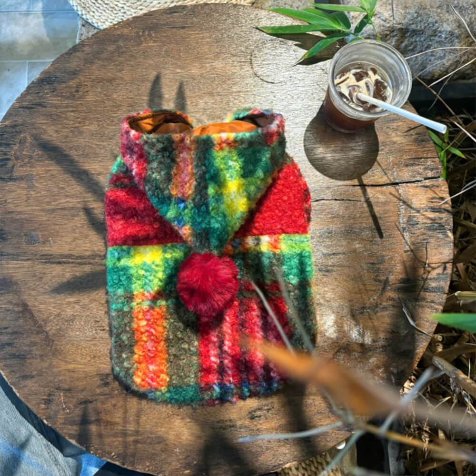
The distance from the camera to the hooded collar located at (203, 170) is 72.0 cm.
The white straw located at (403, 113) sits 64.0 cm from the camera.
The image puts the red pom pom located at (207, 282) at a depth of 72.3 cm.
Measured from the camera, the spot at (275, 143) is 73.6 cm away.
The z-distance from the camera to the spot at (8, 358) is 78.7 cm.
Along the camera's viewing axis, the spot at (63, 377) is 78.6 cm out.
